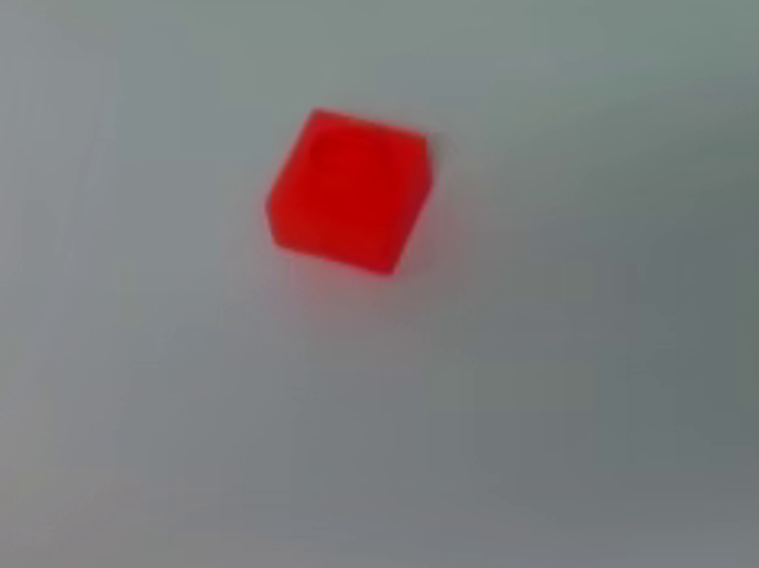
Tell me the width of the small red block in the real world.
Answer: 18 mm
